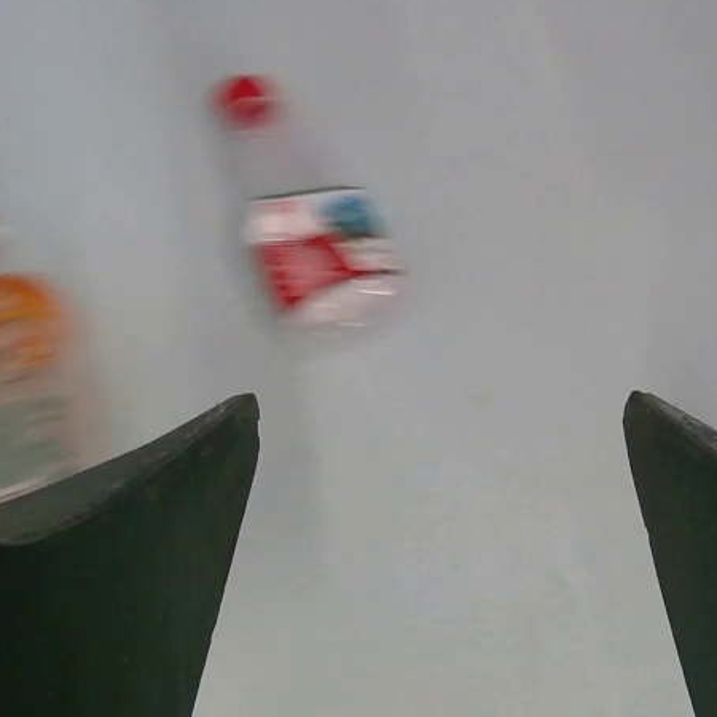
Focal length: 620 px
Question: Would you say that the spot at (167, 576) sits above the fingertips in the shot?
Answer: No.

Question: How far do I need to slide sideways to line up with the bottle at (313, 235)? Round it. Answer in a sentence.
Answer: The side-to-side move that centers the gripper on the bottle at (313, 235) is 7 centimetres left.

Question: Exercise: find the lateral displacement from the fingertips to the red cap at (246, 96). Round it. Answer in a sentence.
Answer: The arm's lateral step to align the jaws with the red cap at (246, 96) is 11 centimetres left.

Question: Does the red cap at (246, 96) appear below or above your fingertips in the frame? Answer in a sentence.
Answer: The red cap at (246, 96) appears above the fingertips in the frame.

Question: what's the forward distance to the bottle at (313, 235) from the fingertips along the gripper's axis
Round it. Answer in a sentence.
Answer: Along the gripper's pointing direction, the bottle at (313, 235) lies ahead of the fingertips by 17 centimetres.

